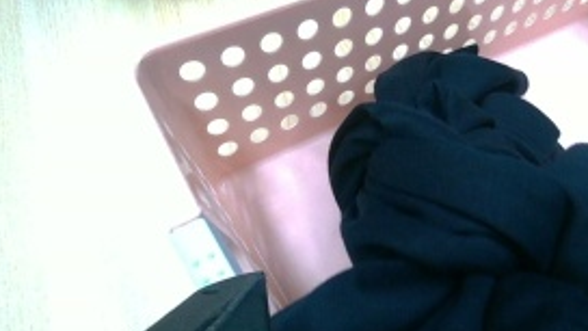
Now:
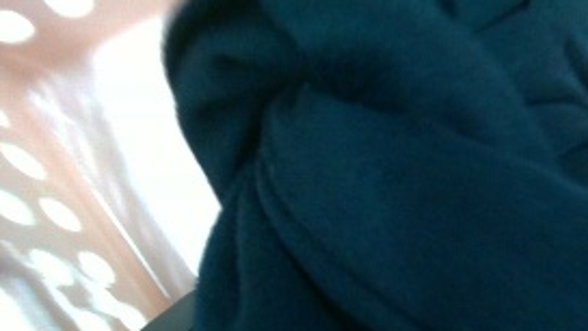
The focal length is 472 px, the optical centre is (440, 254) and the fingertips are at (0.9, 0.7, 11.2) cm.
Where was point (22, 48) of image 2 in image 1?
[227, 160]
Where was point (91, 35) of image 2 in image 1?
[259, 155]
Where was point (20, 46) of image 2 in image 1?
[227, 159]
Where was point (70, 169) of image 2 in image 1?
[238, 221]
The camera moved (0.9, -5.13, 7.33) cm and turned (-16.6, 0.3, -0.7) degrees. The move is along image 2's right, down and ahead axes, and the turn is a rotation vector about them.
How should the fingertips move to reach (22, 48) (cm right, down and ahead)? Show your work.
Match in image 1: (227, 160)
Lens distortion: small
Corrected for the turn = (227, 160) rotated by (16.6, -0.3, 0.7) degrees = (202, 1)
Shift in x = 202 - 22 = 180 px
Pixels from centre = 202 - 440 = -238 px
Depth = (focal length · move right - pixels from centre · move ahead) / shift = (472 · 0.9 - (-238) · 7.33) / 180 = (424.8 - (-1744.54)) / 180 = 2169.34 / 180 = 12.1 cm
Right of the camera = (x - centre x) · depth / focal length = (22 - 440) · 12.1 / 472 = -10.7 cm
Down from the camera = (y - centre y) · depth / focal length = (48 - 254) · 12.1 / 472 = -5.3 cm
From the fingertips = (right, down, depth) - fingertips = (-10.7, -5.3, 12.1) - (0.9, 0.7, 11.2) = (-11.6, -6.0, 0.9) cm
Would closing now pinch that exact spot? no
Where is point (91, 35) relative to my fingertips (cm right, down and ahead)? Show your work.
Match in image 1: (259, 155)
Lens distortion: small
Corrected for the turn = (259, 155) rotated by (16.6, -0.3, 0.7) degrees = (238, -5)
Shift in x = 238 - 91 = 147 px
Pixels from centre = 238 - 440 = -202 px
Depth = (focal length · move right - pixels from centre · move ahead) / shift = (472 · 0.9 - (-202) · 7.33) / 147 = (424.8 - (-1480.66)) / 147 = 1905.46 / 147 = 13.0 cm
Right of the camera = (x - centre x) · depth / focal length = (91 - 440) · 13.0 / 472 = -9.6 cm
Down from the camera = (y - centre y) · depth / focal length = (35 - 254) · 13.0 / 472 = -6.0 cm
From the fingertips = (right, down, depth) - fingertips = (-9.6, -6.0, 13.0) - (0.9, 0.7, 11.2) = (-10.5, -6.7, 1.8) cm
Would closing now pinch that exact spot? no
